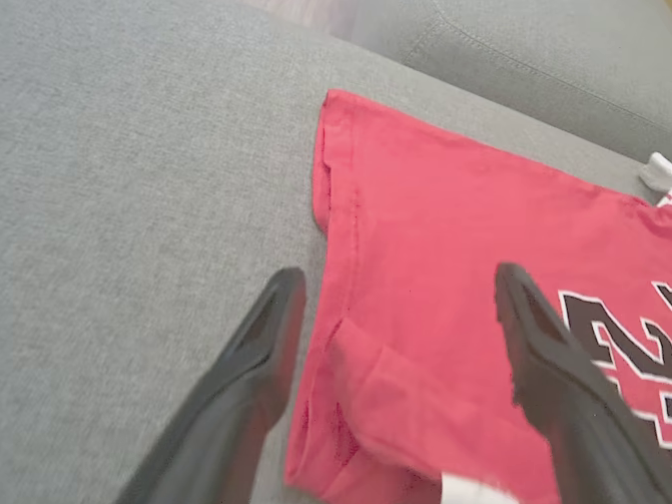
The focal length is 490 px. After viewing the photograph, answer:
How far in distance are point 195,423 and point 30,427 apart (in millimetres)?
128

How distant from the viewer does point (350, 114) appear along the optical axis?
0.288m

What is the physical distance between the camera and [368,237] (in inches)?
9.26

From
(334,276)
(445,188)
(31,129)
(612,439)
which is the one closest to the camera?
(612,439)

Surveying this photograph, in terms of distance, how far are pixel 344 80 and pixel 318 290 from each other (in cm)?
16.8

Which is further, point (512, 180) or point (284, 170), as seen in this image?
point (512, 180)

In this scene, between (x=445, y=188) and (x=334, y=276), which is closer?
(x=334, y=276)

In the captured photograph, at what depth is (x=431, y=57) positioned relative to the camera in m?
0.537

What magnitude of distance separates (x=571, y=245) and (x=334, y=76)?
0.617 ft

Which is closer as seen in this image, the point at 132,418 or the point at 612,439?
the point at 612,439

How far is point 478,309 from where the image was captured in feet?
0.776

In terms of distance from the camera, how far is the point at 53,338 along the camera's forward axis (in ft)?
0.599

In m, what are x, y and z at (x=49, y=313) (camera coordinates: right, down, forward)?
(-0.102, 0.022, 0.187)

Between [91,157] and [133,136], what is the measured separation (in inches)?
0.88

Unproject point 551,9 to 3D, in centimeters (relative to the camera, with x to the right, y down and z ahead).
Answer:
(27.0, -30.7, 57.6)

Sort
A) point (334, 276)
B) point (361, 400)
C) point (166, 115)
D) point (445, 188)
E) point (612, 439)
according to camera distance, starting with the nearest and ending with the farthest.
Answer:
point (612, 439) → point (361, 400) → point (334, 276) → point (166, 115) → point (445, 188)

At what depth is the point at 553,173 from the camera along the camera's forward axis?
31.8cm

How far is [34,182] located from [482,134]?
0.270 meters

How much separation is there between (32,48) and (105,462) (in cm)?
20.9

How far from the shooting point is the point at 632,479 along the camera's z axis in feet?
0.192

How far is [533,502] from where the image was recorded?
173 millimetres

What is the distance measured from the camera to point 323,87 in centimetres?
31.1

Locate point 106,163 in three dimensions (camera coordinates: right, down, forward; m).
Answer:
(-0.101, -0.040, 0.229)
